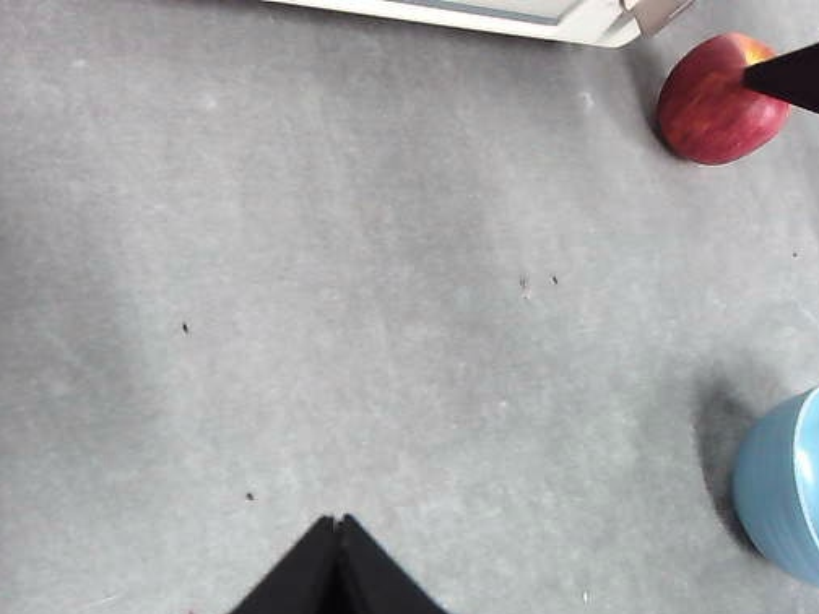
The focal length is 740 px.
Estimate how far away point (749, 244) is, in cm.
50.9
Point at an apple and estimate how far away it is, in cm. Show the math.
Location: (715, 103)
Edges: (701, 43), (736, 159)
Size in pixels = √((736 − 701)² + (159 − 43)²) = 121 px
Real size ≈ 7.5 cm
Depth = focal length × real size / size in pixels = 740 × 7.5 / 121 = 45.9 cm
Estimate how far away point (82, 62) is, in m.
0.305
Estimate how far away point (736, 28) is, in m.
0.564
